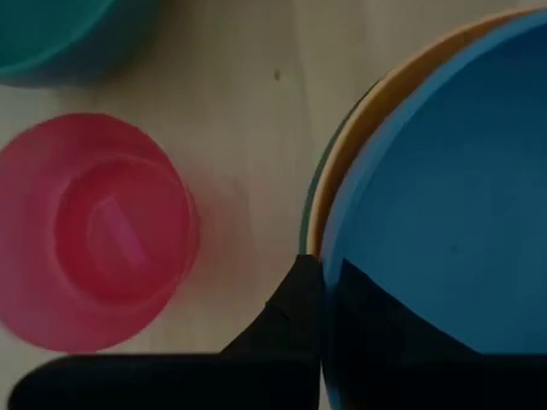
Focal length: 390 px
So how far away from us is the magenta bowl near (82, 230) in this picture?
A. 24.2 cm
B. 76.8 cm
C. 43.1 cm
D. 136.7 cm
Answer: A
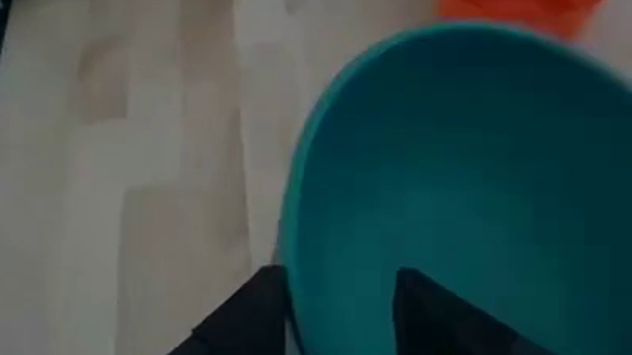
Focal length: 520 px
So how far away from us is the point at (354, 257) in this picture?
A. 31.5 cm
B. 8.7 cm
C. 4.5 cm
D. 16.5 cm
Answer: D
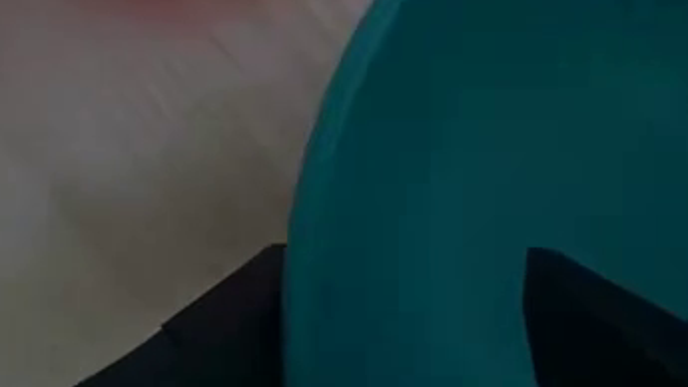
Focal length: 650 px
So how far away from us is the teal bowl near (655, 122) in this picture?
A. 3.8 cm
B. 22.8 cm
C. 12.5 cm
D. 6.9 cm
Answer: C
